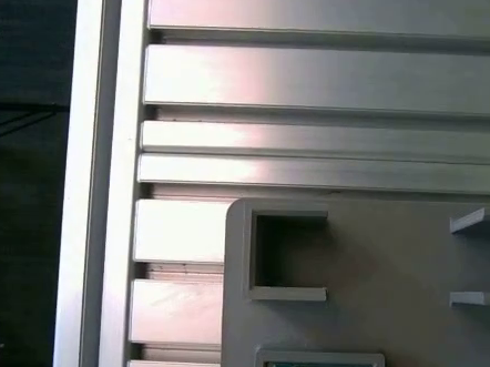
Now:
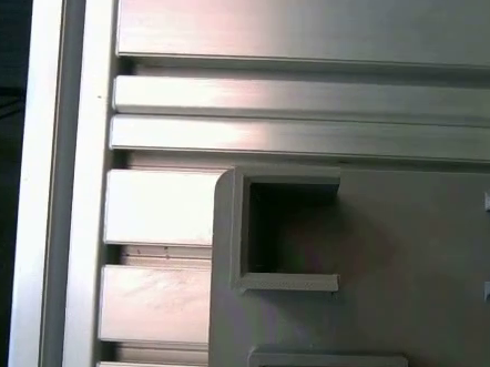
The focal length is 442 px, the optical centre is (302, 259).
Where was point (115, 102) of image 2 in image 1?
[142, 143]
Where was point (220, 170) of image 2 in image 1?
[229, 199]
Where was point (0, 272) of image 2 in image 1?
[9, 279]
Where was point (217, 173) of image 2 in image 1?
[228, 202]
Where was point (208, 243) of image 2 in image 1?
[221, 261]
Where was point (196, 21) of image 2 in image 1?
[210, 75]
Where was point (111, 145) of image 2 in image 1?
[139, 179]
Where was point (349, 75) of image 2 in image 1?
[338, 120]
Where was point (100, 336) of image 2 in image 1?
[130, 339]
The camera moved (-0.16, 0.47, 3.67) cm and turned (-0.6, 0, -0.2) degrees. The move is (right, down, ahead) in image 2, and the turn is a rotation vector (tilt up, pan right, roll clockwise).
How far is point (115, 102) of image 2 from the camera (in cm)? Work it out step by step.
Same point in image 1: (142, 143)
Lens distortion: small
Corrected for the turn = (142, 143) rotated by (0.6, 0, 0.2) degrees = (142, 137)
Parallax in y = 137 - 102 = 35 px
Pixels from centre = 137 - 259 = -122 px
Depth = (focal length * move down - pixels from centre * move ahead) / parallax = (442 * 0.47 - (-122) * 3.67) / 35 = (207.74 - (-447.74)) / 35 = 655.48 / 35 = 18.7 cm
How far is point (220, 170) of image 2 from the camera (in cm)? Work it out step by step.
Same point in image 1: (229, 199)
Lens distortion: small
Corrected for the turn = (229, 199) rotated by (0.6, 0, 0.2) degrees = (229, 194)
Parallax in y = 194 - 170 = 24 px
Pixels from centre = 194 - 259 = -65 px
Depth = (focal length * move down - pixels from centre * move ahead) / parallax = (442 * 0.47 - (-65) * 3.67) / 24 = (207.74 - (-238.55)) / 24 = 446.29 / 24 = 18.6 cm
